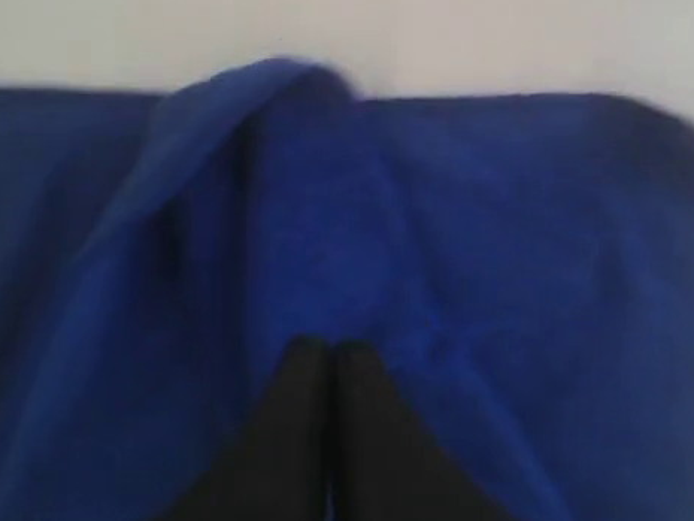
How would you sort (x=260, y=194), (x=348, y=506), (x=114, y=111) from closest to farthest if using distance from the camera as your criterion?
1. (x=348, y=506)
2. (x=260, y=194)
3. (x=114, y=111)

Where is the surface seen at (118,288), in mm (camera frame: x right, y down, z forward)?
(-66, 8, 212)

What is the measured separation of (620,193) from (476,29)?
0.234 ft

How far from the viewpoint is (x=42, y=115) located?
0.235 metres

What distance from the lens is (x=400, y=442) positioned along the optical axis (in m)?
0.087

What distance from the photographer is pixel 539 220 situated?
230 millimetres

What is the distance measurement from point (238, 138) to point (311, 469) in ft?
0.453

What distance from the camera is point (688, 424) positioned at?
0.748ft

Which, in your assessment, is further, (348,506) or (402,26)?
(402,26)

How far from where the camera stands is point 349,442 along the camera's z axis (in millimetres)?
88

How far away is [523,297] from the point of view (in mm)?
225

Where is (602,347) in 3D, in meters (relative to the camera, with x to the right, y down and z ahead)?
(0.076, 0.025, 0.225)

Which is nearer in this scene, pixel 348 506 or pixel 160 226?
pixel 348 506

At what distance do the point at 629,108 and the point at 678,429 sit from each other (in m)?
0.100

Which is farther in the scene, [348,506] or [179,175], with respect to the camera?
[179,175]

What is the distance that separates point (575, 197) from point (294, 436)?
16.9cm

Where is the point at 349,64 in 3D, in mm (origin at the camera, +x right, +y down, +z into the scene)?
(1, -66, 243)

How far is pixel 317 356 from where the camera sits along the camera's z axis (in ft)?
0.357

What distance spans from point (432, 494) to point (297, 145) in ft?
0.466

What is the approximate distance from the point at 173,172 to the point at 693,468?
0.569ft

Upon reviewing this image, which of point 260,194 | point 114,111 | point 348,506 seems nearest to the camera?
point 348,506

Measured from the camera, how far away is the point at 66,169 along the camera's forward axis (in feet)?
0.756

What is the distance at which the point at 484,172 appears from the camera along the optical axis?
229 mm
